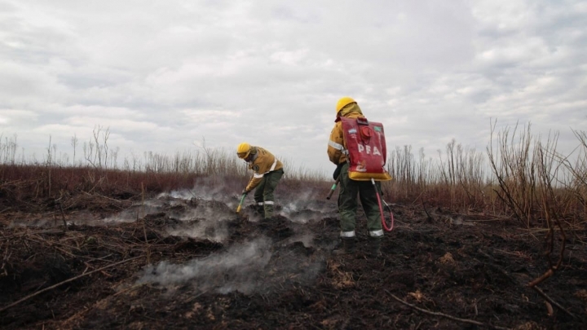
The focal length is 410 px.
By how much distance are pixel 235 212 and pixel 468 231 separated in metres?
4.29

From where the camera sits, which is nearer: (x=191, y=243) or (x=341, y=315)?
(x=341, y=315)

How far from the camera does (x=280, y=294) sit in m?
3.38

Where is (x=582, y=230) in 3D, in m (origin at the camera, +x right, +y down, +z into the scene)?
(4.05, 0.91, 5.71)

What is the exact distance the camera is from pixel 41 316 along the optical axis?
3041 millimetres

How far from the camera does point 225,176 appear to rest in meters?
16.9

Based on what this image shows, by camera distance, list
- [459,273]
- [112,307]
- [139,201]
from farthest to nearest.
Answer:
[139,201] > [459,273] > [112,307]

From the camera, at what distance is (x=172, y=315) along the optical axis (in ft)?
9.64

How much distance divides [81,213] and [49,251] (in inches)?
172

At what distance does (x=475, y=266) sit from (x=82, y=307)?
345 centimetres

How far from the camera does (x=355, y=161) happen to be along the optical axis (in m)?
4.69

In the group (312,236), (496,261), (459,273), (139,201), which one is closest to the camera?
(459,273)

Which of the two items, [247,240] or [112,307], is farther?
[247,240]

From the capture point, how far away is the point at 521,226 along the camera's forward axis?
666 centimetres

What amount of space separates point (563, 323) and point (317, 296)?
1.79 meters

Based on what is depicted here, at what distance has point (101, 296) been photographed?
11.0ft

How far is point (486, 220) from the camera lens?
7258 millimetres

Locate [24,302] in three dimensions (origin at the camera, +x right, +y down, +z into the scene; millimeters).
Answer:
(-2151, 1100, 3258)

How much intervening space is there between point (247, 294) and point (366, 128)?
7.91 ft

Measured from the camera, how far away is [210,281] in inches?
140

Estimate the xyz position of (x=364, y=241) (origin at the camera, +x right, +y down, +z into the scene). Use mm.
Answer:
(975, 1047, 5578)

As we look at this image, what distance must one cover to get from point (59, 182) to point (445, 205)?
9.95 metres

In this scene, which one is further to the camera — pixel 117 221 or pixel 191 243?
pixel 117 221
